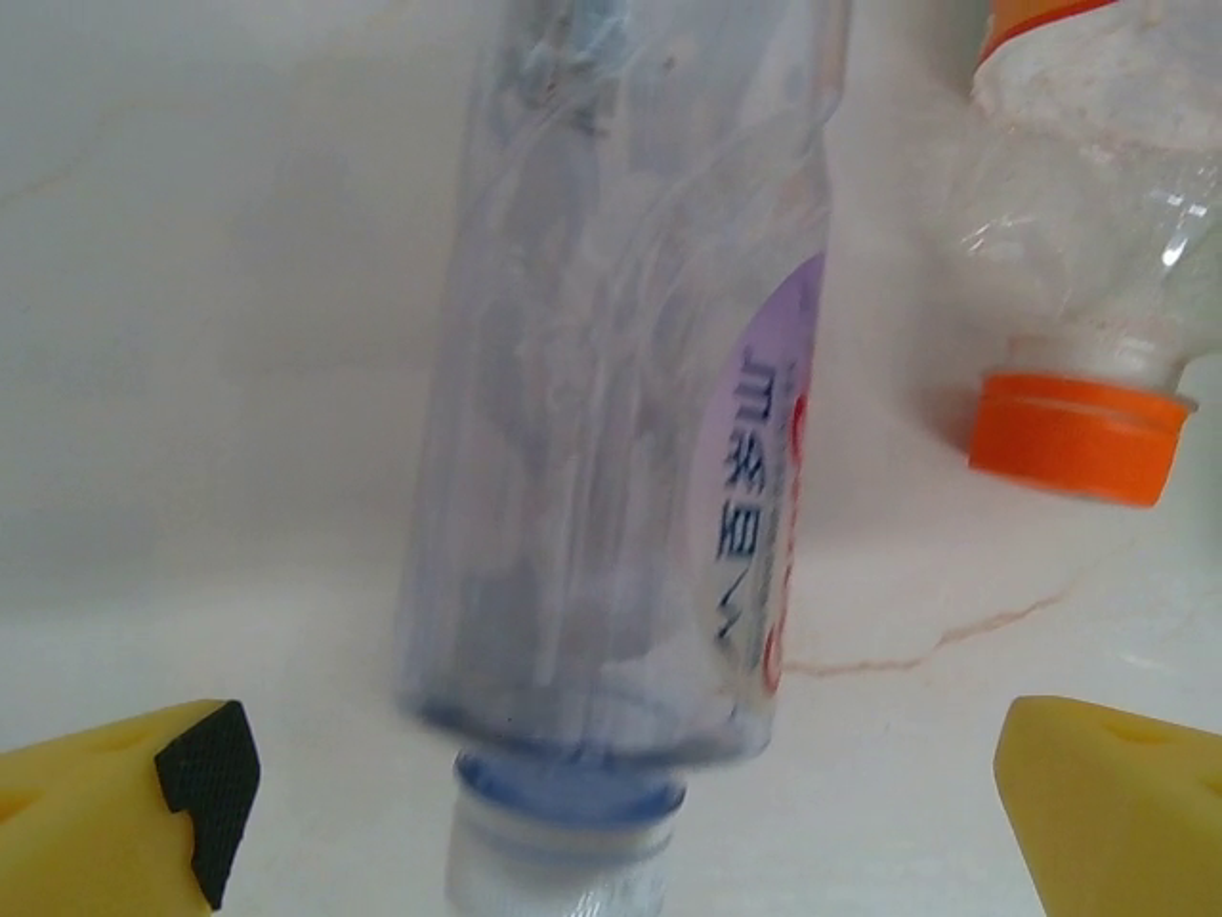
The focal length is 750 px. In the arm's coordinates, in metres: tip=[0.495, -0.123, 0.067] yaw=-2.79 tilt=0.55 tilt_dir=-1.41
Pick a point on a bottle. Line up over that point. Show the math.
Bottle: pixel (596, 581)
Spot straight below the gripper: (624, 737)
Offset right in the image: about -0.004 m
Offset up in the image: about 0.021 m
Image right, in the arm's axes = (cos(yaw), sin(yaw)) = (cos(-2.79), sin(-2.79)) = (-0.939, -0.344)
Image up, in the arm's axes = (-sin(yaw), cos(yaw)) = (0.344, -0.939)
Move = offset right * image right + offset up * image up = -0.004 * (-0.939, -0.344) + 0.021 * (0.344, -0.939) = (0.011, -0.018) m
New position = tip + move = (0.495, -0.123) + (0.011, -0.018) = (0.506, -0.141) m
Distance to move = sqrt(0.011^2 + (-0.018)^2) = 0.021 m
Lined up before moving (within 0.02 m)? 0.021 >= 0.02, so no
